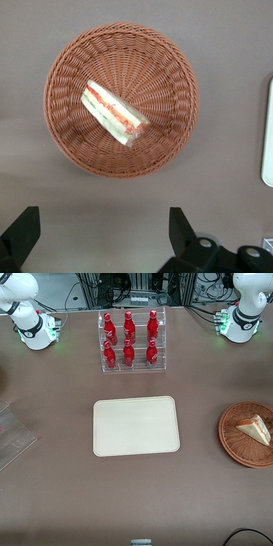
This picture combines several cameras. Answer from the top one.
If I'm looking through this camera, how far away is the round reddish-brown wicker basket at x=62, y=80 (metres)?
Somewhere near 0.422 m.
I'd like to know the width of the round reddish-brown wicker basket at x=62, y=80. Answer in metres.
Around 0.288 m, I'd say.
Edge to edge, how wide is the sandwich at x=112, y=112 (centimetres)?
It measures about 5.6 cm.
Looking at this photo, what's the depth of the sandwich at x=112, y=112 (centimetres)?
That's 37.4 cm.
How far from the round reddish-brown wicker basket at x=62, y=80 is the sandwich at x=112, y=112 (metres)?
About 0.130 m apart.
